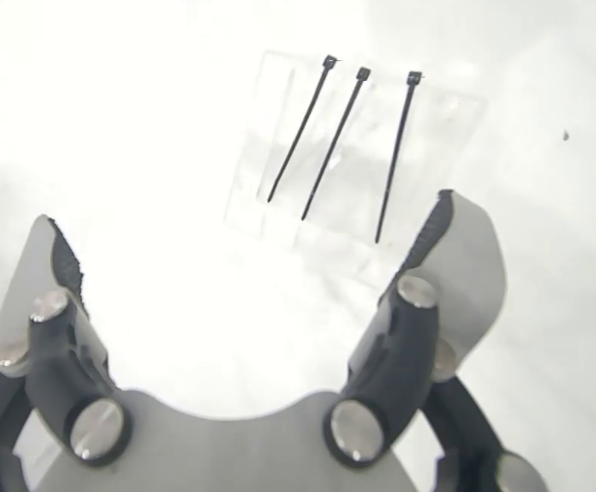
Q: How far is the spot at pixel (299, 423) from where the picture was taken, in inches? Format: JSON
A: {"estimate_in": 2.8}
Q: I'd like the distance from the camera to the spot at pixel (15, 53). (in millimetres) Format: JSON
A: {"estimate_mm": 216}
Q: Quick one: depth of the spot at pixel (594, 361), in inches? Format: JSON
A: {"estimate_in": 8.2}
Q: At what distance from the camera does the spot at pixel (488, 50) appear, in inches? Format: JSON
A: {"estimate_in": 6.3}
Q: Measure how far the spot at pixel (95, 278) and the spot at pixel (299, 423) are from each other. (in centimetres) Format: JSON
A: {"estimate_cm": 28.6}
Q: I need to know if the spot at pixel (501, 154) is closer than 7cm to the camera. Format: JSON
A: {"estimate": false}
